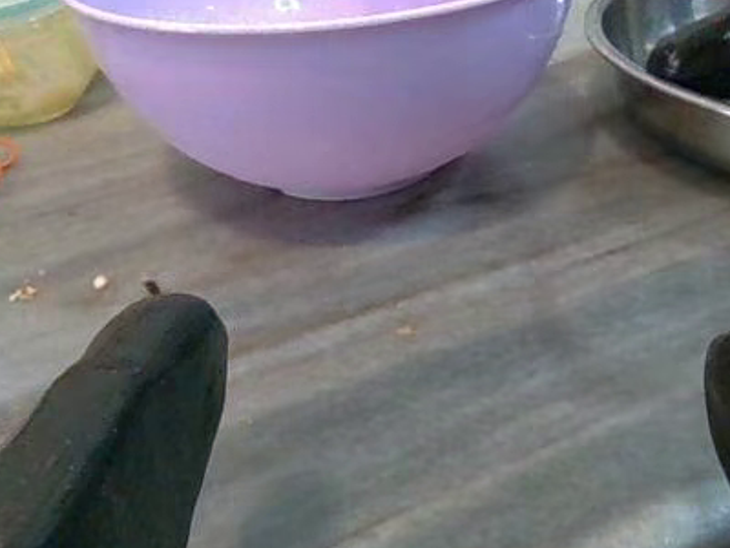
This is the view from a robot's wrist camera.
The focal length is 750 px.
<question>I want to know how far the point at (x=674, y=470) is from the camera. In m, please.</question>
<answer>0.128 m</answer>
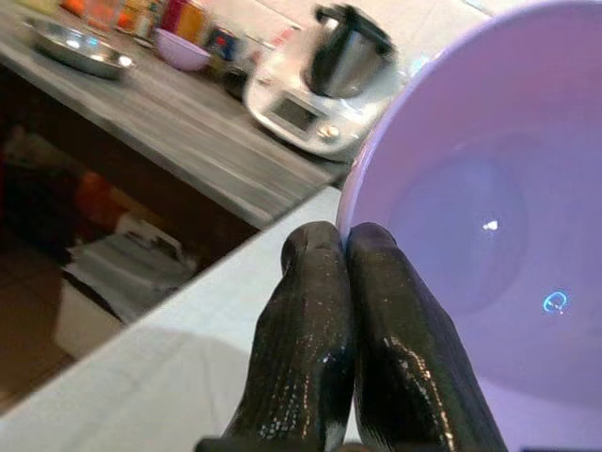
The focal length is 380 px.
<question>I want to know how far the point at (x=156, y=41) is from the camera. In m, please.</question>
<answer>0.956 m</answer>
